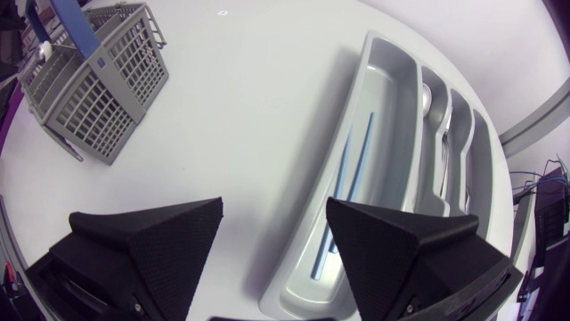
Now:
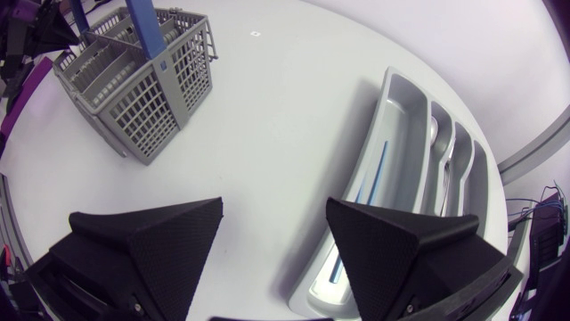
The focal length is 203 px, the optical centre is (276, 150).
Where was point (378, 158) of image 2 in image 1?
[363, 132]
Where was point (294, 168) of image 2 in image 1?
[262, 150]
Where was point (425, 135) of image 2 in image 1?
[416, 105]
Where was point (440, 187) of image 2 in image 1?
[438, 162]
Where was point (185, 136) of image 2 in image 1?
[144, 130]
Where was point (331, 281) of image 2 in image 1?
[313, 277]
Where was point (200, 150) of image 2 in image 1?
[162, 141]
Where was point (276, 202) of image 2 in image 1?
[243, 191]
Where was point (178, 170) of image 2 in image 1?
[142, 165]
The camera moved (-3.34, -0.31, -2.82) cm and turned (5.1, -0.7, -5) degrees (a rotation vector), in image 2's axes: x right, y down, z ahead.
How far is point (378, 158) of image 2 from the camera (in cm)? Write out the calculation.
Match in image 1: (363, 132)
Lens distortion: too large to triangulate
Depth ≈ 25.7 cm
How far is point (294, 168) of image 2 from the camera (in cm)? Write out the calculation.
Match in image 1: (262, 150)
Lens distortion: small
Corrected for the turn = (262, 150) rotated by (-5.1, 0.7, 5) degrees = (264, 167)
Disparity in x = 264 - 294 = -30 px
Pixels from centre = 264 - 276 = -12 px
Depth = (focal length * move right - pixels from centre * move ahead) / disparity = (203 * (-3.34) - (-12) * (-2.82)) / (-30) = (-678.02 - 33.84) / (-30) = -711.86 / (-30) = 23.7 cm
